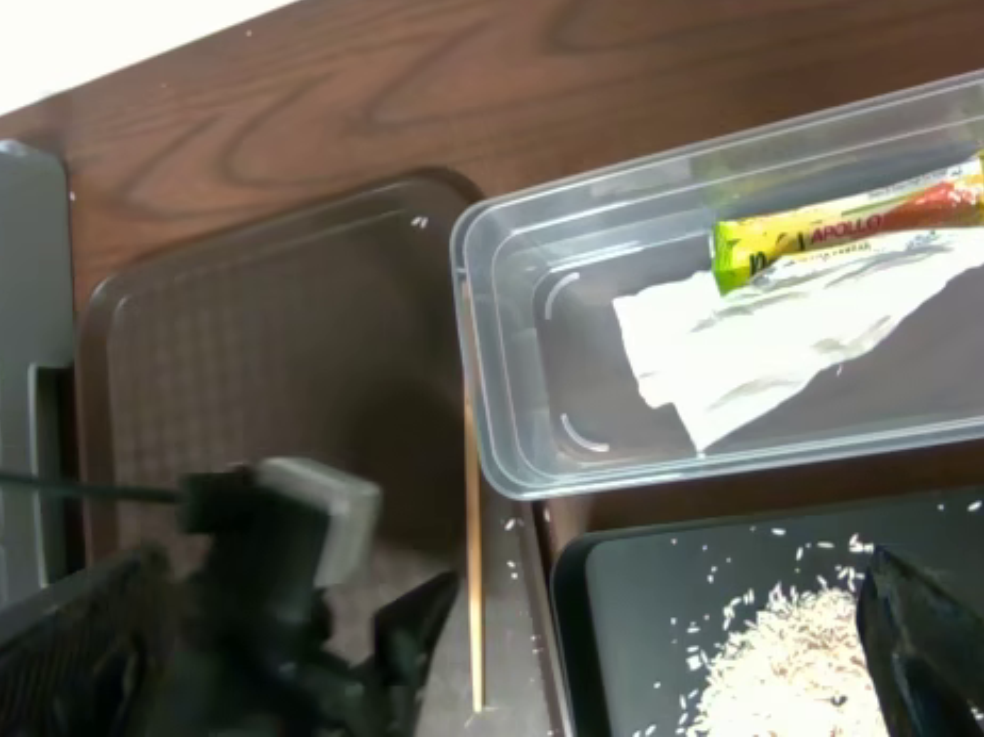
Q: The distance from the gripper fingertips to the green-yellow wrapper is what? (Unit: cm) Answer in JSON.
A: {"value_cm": 30.3}
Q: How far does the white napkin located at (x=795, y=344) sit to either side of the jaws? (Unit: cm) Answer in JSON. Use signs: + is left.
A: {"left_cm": -13.9}
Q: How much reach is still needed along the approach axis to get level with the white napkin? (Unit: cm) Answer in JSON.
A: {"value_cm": 23.9}
